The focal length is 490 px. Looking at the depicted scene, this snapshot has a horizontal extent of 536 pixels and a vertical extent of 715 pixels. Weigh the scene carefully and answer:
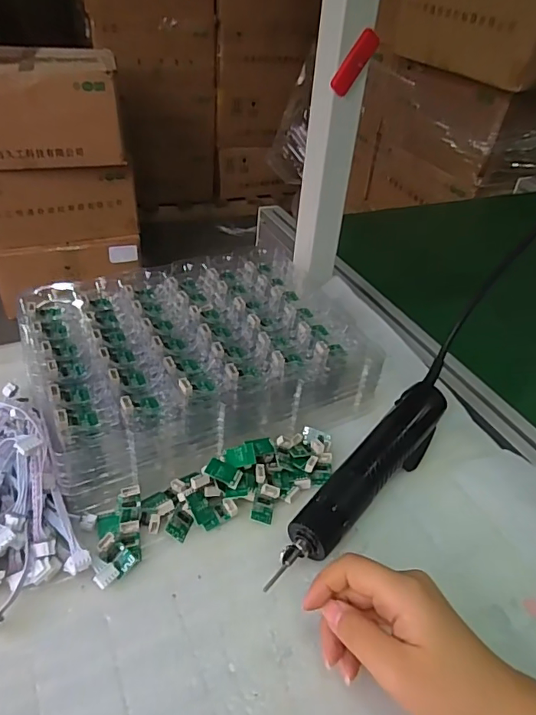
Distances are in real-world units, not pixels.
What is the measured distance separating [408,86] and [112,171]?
3.687ft

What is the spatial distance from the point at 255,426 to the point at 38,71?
5.391 ft

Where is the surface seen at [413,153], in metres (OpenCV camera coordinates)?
(0.554, -0.779, 1.858)

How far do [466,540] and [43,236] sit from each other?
188.9 centimetres

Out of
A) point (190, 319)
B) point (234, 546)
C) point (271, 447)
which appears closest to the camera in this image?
point (234, 546)

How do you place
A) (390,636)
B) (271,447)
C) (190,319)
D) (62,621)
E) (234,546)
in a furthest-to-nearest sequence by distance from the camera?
(190,319)
(271,447)
(234,546)
(62,621)
(390,636)

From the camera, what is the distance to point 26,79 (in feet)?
4.984

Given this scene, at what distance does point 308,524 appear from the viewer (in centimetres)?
34.0

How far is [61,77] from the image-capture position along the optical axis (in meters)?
1.547

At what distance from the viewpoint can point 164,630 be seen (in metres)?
0.300

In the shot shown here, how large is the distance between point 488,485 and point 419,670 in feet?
0.659

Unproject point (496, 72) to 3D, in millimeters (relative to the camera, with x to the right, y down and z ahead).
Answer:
(663, -827, 1413)

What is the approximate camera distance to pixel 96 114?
1629 mm

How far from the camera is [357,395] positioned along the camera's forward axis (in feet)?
1.475

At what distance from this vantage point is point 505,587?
13.33 inches

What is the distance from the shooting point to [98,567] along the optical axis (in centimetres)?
32.0

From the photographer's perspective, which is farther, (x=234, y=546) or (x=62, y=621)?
(x=234, y=546)

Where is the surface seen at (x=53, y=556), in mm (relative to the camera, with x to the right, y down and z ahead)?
(-140, 131, 319)

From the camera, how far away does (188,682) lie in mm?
280

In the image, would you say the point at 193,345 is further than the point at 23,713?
Yes

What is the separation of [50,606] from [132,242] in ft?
5.854

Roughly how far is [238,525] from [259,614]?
64 millimetres

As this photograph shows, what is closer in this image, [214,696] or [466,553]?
[214,696]
